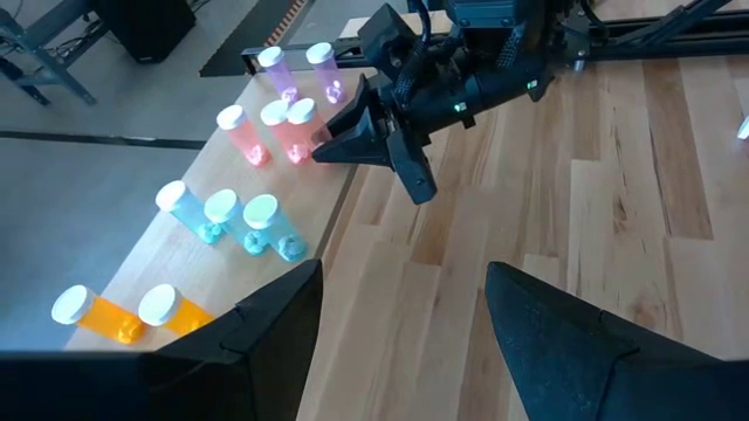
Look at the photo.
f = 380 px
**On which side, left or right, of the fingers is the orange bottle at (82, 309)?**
left

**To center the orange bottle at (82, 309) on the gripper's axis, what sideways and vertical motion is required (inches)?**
left by 8.5 in; down by 3.8 in

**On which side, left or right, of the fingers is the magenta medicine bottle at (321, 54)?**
left

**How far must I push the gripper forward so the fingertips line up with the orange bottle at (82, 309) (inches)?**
4.9 in

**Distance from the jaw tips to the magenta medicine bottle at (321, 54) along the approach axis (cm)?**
31.0 cm

